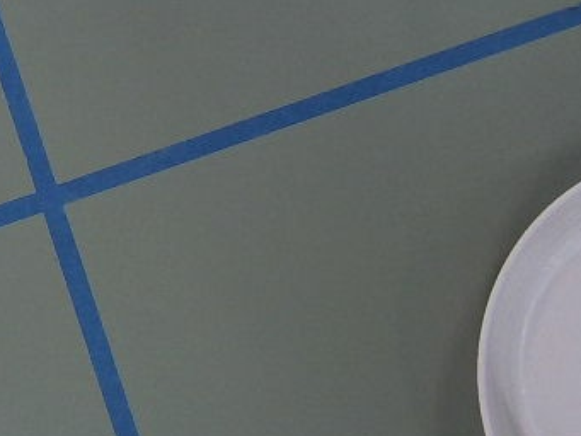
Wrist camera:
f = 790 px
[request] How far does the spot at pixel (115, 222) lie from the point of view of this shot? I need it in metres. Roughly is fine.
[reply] about 0.37 metres
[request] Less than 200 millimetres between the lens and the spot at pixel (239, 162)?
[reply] no
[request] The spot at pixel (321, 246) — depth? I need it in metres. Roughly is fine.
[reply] about 0.37 metres
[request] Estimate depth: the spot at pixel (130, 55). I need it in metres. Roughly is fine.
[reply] about 0.37 metres
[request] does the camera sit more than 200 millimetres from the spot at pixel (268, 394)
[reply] yes
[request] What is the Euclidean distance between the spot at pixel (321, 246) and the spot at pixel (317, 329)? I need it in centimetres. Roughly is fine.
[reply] about 4 centimetres
